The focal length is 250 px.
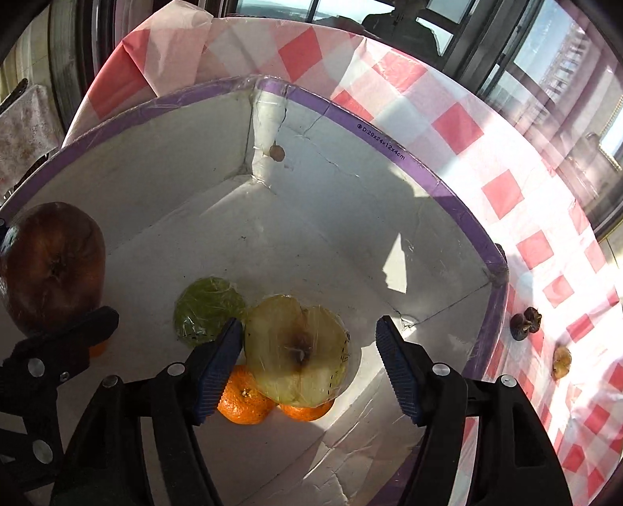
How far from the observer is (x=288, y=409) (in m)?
0.132

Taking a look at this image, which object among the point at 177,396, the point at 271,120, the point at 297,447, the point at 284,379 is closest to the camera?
the point at 177,396

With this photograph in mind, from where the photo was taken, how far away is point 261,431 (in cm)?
14.0

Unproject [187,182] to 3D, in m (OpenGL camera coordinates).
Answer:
(-0.117, 0.068, -0.206)

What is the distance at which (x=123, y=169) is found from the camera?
0.458ft

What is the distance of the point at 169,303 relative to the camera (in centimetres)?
17.3

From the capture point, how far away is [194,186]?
0.710 ft

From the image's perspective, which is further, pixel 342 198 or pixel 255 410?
pixel 342 198

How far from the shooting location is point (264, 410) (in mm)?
128

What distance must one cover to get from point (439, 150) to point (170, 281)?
35.3 cm

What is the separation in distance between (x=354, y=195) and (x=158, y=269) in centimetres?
17.7

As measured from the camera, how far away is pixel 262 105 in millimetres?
183

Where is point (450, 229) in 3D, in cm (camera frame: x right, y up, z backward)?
(9.1, 1.6, -14.2)

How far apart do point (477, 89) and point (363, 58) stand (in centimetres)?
19.6

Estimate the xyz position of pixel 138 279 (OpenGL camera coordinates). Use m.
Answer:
(-0.151, -0.022, -0.174)

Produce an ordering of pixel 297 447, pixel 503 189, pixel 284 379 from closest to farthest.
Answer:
pixel 284 379 < pixel 297 447 < pixel 503 189

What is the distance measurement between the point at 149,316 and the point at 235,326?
11.2cm

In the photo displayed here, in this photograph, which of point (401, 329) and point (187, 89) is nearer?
point (187, 89)

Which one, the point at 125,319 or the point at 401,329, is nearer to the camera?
the point at 125,319

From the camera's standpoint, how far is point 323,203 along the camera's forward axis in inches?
8.52

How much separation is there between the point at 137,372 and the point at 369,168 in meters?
0.235

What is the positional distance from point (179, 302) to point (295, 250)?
11.2 cm

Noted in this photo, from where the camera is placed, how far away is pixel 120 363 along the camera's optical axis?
0.135 metres
